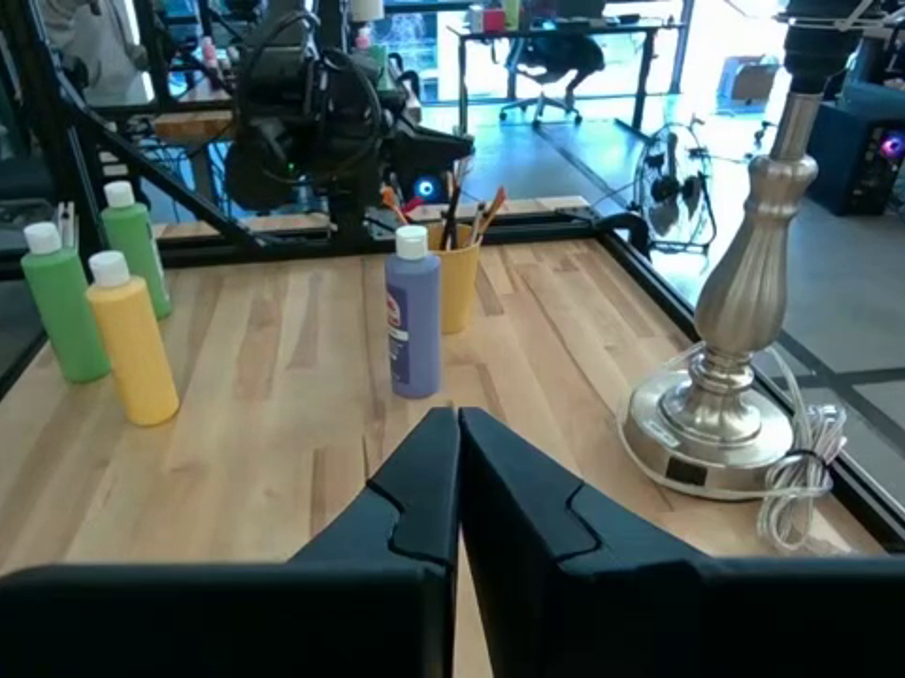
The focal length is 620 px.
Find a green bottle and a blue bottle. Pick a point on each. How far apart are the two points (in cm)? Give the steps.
Green bottle: at (55, 274), depth ≈ 57.0 cm
Blue bottle: at (410, 266), depth ≈ 52.8 cm
Offset across the image ≈ 33.1 cm
Depth offset = 57.0 - 52.8 = 4.2 cm
Total distance = √(offset across the image² + depth offset²) = √(33.1² + 4.2²) = 33.4 cm
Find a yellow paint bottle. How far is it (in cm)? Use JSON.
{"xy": [117, 294], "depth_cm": 50.2}
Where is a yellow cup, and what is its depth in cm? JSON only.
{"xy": [460, 260], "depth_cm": 64.1}
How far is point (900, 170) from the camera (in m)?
3.040
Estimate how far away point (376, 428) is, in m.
0.557
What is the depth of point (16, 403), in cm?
60.7
